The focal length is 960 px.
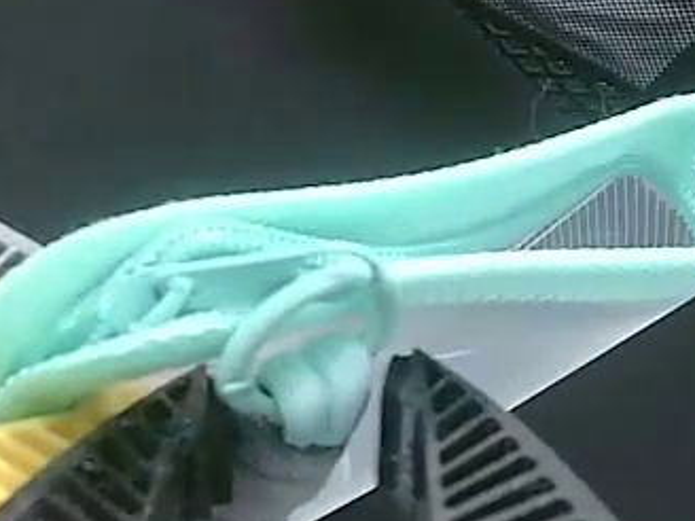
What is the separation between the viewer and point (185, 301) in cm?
12.2

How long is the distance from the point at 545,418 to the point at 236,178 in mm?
160

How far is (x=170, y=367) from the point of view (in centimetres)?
12.5

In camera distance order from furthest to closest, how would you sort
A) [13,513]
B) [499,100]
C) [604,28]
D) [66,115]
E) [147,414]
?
[604,28] → [499,100] → [66,115] → [147,414] → [13,513]

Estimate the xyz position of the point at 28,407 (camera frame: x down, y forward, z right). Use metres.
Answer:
(0.019, 0.125, -0.042)

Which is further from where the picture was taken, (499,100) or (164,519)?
(499,100)

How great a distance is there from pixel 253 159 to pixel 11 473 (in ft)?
0.984

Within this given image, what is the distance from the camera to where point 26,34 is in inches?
15.74

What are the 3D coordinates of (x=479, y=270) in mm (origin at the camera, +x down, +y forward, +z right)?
(1, 135, 18)

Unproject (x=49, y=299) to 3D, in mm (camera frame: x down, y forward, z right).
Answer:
(5, 122, -38)

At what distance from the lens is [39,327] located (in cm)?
12.4

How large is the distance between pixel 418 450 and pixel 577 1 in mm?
650

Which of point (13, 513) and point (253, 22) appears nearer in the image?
point (13, 513)

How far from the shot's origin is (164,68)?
1.375 feet

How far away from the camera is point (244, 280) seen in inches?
4.77

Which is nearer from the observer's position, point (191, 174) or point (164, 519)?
point (164, 519)

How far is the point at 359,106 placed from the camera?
0.452 m

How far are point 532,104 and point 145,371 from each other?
16.10 inches

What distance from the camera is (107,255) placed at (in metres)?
0.119

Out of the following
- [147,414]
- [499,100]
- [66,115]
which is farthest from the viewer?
[499,100]

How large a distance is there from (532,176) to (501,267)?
21 millimetres

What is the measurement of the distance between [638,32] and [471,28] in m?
0.227

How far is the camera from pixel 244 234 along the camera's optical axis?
4.77 inches
